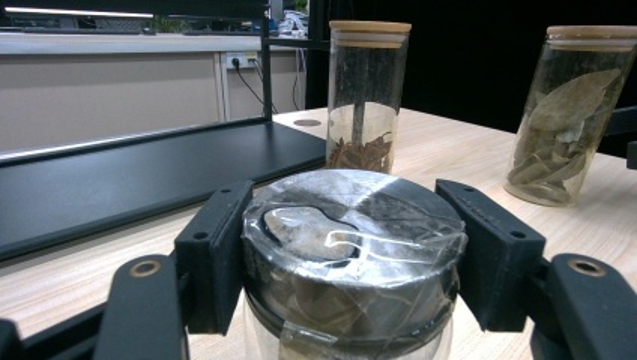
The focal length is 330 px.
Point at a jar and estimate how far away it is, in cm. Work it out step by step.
Position in the image: (585, 63)
Edge pixels: (543, 205), (595, 26)
Size in pixels = √((595 - 543)² + (205 - 26)²) = 186 px
Actual size ≈ 15.7 cm
Distance = focal length × actual size / size in pixels = 330 × 15.7 / 186 = 27.9 cm
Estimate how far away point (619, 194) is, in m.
0.34
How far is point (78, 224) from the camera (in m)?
0.25
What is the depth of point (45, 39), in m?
1.27
